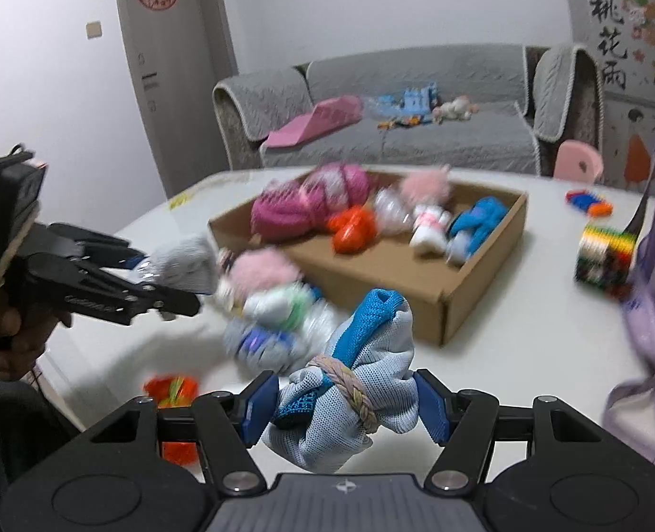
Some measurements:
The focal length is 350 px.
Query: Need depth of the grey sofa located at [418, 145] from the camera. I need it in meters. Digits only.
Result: 1.165
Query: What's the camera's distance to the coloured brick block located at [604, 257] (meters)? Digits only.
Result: 0.230
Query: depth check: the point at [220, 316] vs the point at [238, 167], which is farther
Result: point at [238, 167]
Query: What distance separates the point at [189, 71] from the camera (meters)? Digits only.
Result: 1.801
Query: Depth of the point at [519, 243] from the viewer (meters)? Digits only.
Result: 0.349
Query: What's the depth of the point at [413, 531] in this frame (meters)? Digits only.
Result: 0.040
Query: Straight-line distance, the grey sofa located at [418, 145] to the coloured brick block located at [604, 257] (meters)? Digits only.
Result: 1.026
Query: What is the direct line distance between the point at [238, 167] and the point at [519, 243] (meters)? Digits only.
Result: 1.550
